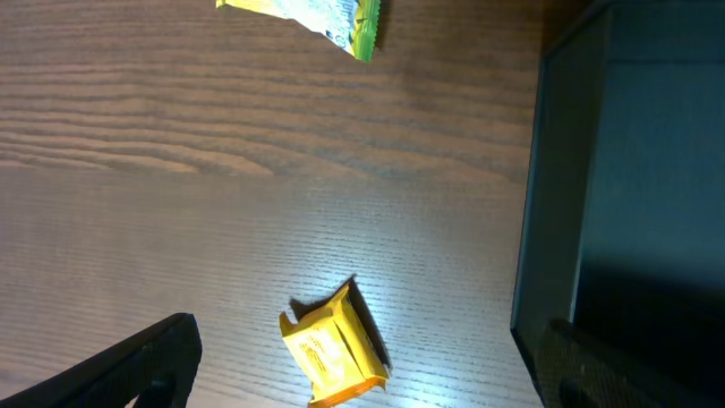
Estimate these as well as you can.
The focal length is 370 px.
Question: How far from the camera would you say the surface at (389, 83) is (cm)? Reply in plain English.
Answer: The estimated depth of the surface at (389, 83) from the camera is 24.4 cm.

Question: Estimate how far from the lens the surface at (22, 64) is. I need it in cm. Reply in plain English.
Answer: The range from the camera to the surface at (22, 64) is 29.1 cm.

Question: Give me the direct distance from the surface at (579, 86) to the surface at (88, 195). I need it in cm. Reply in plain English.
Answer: Going straight from the surface at (579, 86) to the surface at (88, 195) covers 35.0 cm.

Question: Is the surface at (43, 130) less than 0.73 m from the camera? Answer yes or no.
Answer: yes

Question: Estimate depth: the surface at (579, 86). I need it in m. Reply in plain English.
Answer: The surface at (579, 86) lies at roughly 0.171 m from the camera.

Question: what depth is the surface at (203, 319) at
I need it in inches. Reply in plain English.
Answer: From the viewpoint of this photo, the surface at (203, 319) is 11.4 in away.

